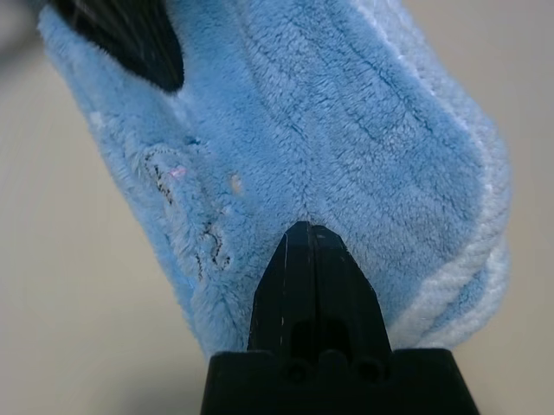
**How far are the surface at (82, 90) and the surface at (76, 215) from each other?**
2.0 inches

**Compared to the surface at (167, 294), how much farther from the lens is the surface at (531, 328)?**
0.8 inches

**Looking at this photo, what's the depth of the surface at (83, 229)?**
4.5 inches

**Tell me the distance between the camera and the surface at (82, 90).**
5.1 inches

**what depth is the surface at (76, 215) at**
4.5 inches

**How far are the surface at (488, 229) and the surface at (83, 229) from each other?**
5.7 inches

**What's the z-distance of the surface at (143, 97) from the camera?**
5.4 inches

